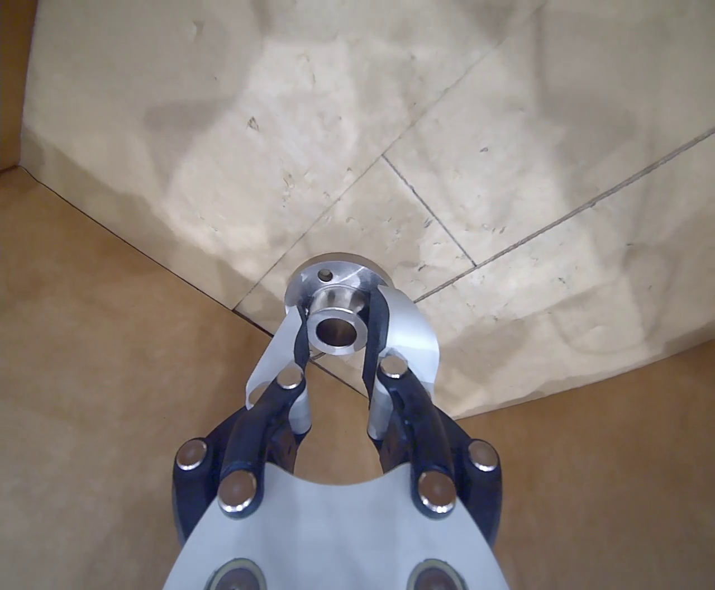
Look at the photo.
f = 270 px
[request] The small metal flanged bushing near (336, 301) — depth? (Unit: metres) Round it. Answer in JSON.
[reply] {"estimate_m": 0.12}
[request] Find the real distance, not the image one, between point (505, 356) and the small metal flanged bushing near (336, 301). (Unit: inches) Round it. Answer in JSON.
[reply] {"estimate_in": 4}
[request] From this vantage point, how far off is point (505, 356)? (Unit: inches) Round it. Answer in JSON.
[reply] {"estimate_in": 6}
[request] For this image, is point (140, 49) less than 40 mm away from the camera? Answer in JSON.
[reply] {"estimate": false}
